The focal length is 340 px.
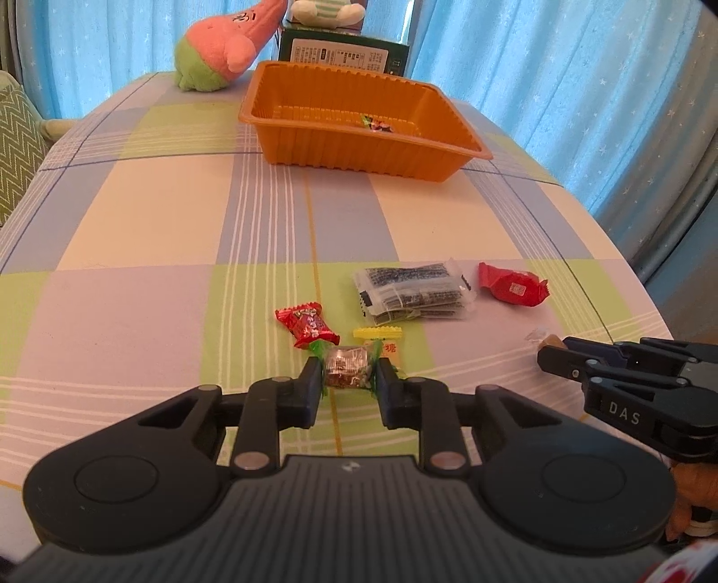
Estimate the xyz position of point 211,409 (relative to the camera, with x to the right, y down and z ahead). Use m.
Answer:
(-0.038, 0.034, 0.081)

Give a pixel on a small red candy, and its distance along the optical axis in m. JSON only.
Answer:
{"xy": [306, 323], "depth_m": 0.196}

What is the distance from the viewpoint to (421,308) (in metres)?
0.226

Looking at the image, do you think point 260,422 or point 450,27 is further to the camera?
point 450,27

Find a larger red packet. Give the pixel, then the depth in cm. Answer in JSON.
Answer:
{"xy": [513, 284], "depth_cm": 25.4}

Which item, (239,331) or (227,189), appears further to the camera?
(227,189)

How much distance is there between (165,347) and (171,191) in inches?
6.74

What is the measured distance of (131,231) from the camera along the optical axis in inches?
9.38

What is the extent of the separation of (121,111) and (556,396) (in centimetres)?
65.3

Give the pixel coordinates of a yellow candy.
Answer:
(380, 337)

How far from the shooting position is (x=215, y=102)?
435 mm

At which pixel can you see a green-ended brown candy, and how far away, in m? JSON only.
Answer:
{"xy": [346, 371], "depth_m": 0.146}

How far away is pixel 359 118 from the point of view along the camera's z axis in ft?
1.456

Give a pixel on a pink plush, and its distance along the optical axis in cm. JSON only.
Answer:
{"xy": [224, 45], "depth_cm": 40.8}

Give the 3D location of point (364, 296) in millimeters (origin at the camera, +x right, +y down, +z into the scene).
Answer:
(8, 9, 222)

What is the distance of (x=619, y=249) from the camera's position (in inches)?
39.29

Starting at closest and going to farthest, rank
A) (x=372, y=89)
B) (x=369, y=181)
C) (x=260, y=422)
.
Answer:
(x=260, y=422)
(x=369, y=181)
(x=372, y=89)

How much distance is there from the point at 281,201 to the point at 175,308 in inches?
5.66

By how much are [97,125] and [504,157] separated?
648 millimetres

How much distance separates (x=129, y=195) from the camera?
266 millimetres

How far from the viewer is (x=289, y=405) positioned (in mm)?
90

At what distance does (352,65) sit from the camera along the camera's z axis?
17.47 inches

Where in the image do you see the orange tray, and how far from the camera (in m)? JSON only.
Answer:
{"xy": [359, 154], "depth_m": 0.330}
